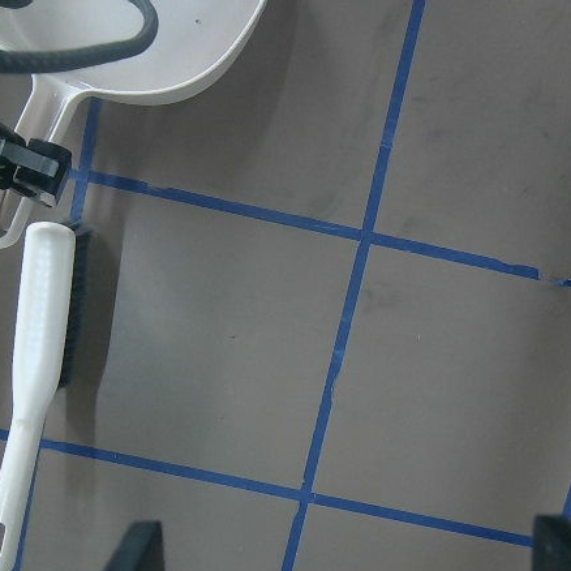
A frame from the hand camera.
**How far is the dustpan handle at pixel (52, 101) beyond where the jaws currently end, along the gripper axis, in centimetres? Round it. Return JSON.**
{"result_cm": 31}

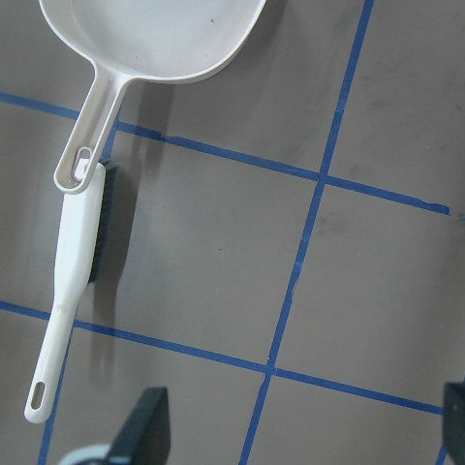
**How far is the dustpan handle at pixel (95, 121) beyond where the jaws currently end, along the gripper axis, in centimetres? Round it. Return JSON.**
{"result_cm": 29}

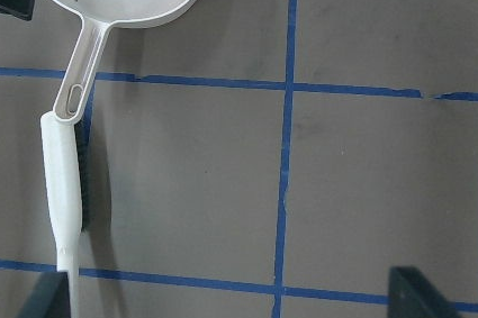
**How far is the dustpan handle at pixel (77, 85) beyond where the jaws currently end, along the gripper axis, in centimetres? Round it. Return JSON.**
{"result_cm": 42}

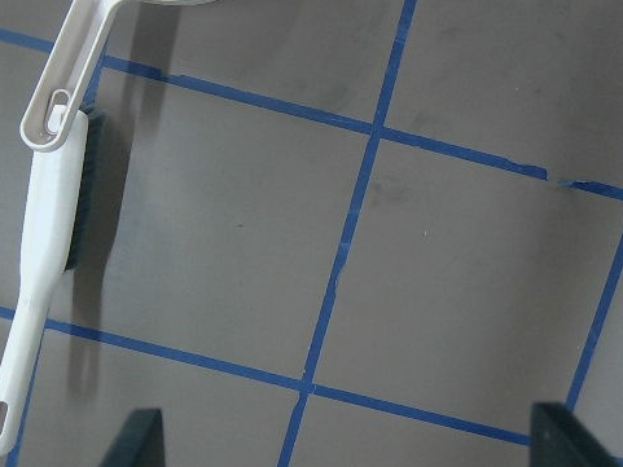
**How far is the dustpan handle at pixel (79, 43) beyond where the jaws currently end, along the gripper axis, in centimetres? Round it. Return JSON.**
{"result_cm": 30}

